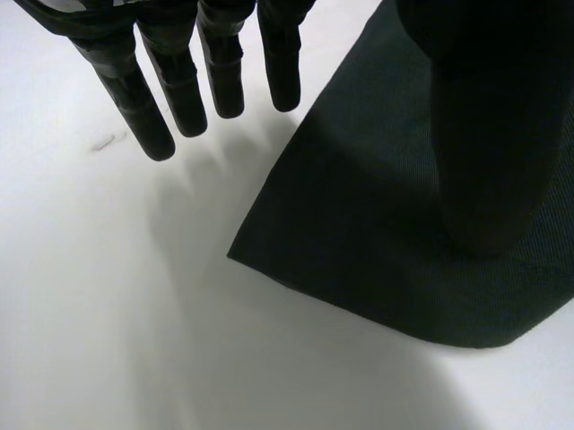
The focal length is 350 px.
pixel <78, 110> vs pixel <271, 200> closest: Pixel <271, 200>
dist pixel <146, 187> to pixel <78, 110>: 11 cm
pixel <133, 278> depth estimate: 17 cm
